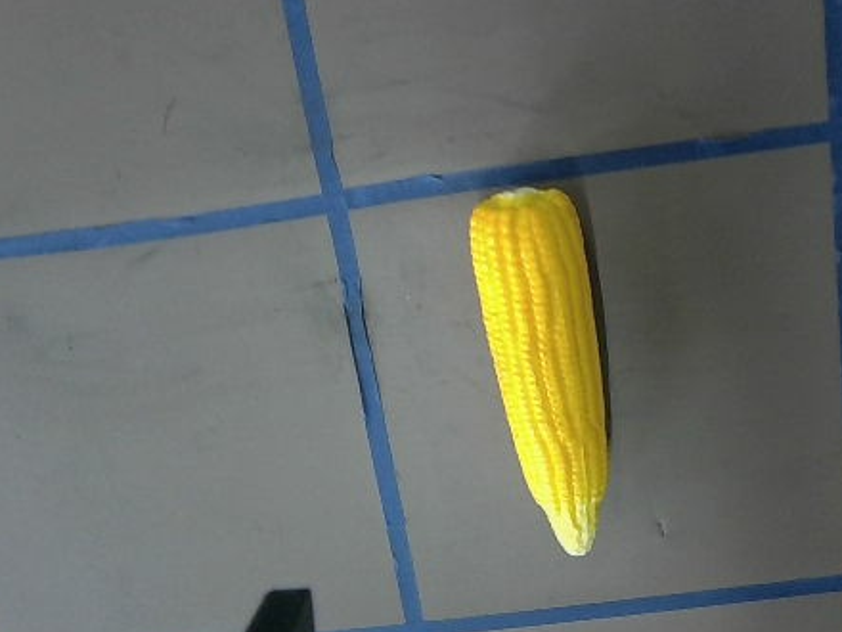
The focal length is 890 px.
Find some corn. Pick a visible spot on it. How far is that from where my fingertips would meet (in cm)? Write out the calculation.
Where the fingertips would meet: at (576, 606), depth ≈ 16.0 cm
Corn: at (527, 242), depth ≈ 38.1 cm
Forward = object depth − fingertip depth = 38.1 − 16.0 = 22.1 cm
Right of the fingertips ≈ -0.5 cm
Down from the fingertips ≈ -7.6 cm
Straight-line distance = √(forward² + right² + down²) = √(22.1² + (-0.5)² + (-7.6)²) = 23.4 cm
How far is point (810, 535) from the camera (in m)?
0.463
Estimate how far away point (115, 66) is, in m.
0.408
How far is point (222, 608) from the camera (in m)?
0.480
